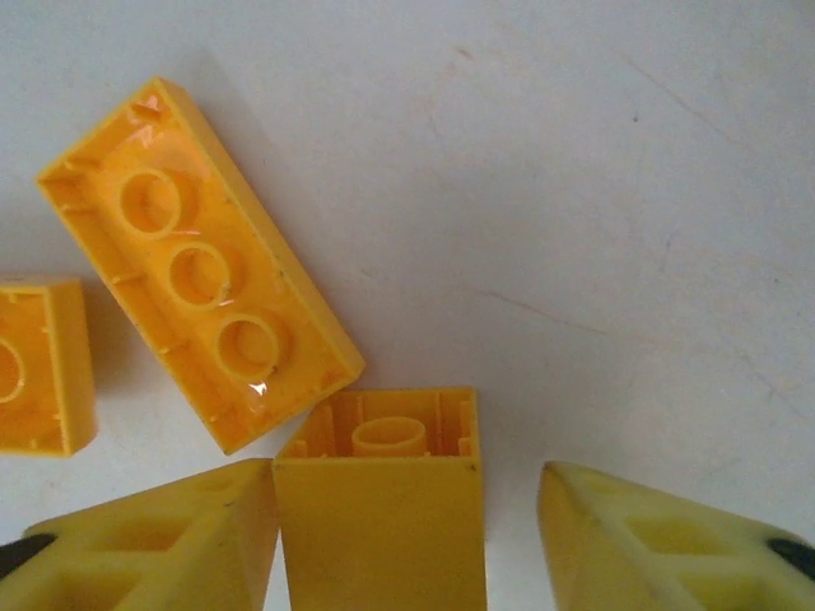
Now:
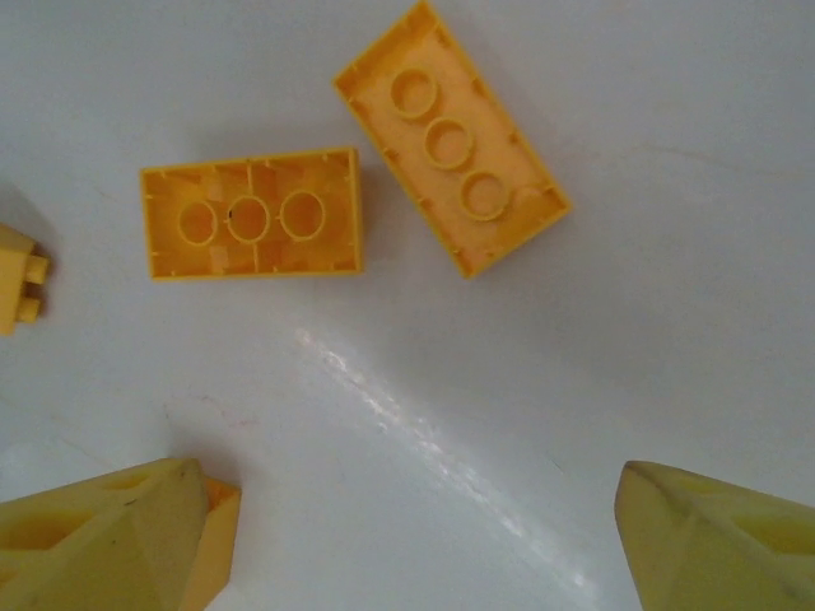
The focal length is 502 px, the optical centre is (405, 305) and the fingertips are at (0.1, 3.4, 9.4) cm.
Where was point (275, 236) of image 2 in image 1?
out of view
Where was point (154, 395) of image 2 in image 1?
out of view
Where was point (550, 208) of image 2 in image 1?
[329, 373]
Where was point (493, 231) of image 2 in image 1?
[260, 392]
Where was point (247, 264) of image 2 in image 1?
out of view
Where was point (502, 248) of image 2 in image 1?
[270, 418]
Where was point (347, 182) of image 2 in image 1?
[45, 334]
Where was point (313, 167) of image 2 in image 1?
[2, 307]
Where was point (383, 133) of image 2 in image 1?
[116, 252]
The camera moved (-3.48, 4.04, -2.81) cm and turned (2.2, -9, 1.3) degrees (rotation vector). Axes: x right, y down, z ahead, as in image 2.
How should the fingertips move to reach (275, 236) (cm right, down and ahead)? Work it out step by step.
In image 1: out of view, so can't triangulate
Estimated depth ≈ 13.3 cm
Right of the camera = (x - centre x) · depth / focal length = (275 - 405) · 13.3 / 502 = -3.4 cm
Down from the camera = (y - centre y) · depth / focal length = (236 - 305) · 13.3 / 502 = -1.8 cm
Offset = (right, down, depth) - fingertips = (-3.4, -1.8, 13.3) - (0.1, 3.4, 9.4) = (-3.5, -5.2, 3.9) cm
If I closed now, would that point be between the fingertips? no
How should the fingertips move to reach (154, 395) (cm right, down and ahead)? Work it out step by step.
In image 1: out of view, so can't triangulate
Estimated depth ≈ 17.5 cm
Right of the camera = (x - centre x) · depth / focal length = (154 - 405) · 17.5 / 502 = -8.8 cm
Down from the camera = (y - centre y) · depth / focal length = (395 - 305) · 17.5 / 502 = 3.1 cm
Offset = (right, down, depth) - fingertips = (-8.8, 3.1, 17.5) - (0.1, 3.4, 9.4) = (-8.9, -0.3, 8.1) cm
If I closed now, would that point be between the fingertips? no
